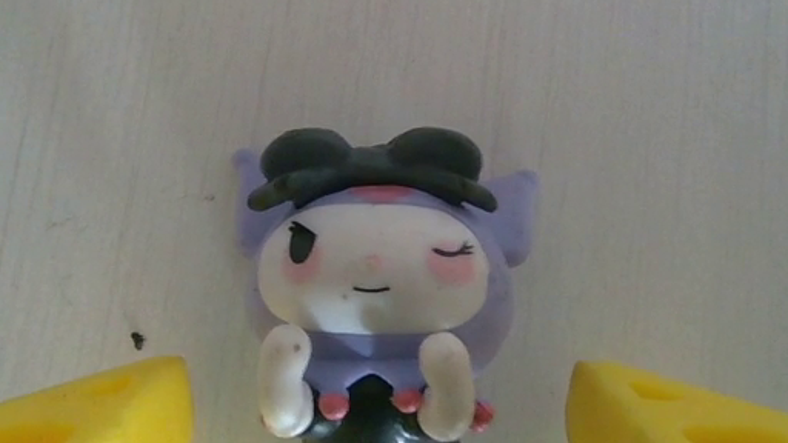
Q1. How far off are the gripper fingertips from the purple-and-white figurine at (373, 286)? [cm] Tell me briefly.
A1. My estimate: 3.3 cm.

